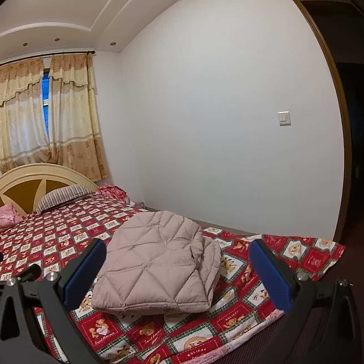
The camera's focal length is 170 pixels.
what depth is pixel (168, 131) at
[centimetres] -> 176.9 centimetres
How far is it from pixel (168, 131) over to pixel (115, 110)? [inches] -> 34.8 inches
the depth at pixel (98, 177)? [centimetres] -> 190.1 centimetres
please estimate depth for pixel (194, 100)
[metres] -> 1.461 metres
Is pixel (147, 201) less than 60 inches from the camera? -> No
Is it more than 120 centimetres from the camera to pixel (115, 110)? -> Yes
